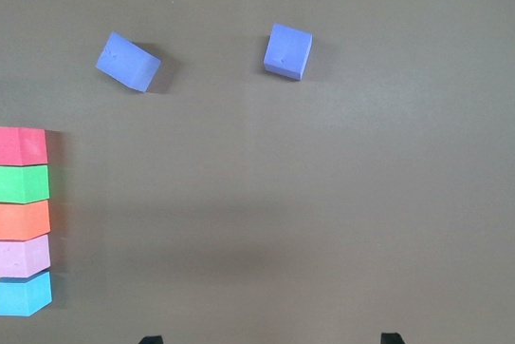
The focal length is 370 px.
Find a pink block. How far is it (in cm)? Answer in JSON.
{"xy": [17, 259], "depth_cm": 61.1}
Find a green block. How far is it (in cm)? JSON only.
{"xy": [15, 185], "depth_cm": 58.7}
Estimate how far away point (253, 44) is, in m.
0.60
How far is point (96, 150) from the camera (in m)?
0.64
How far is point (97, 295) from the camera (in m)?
0.69
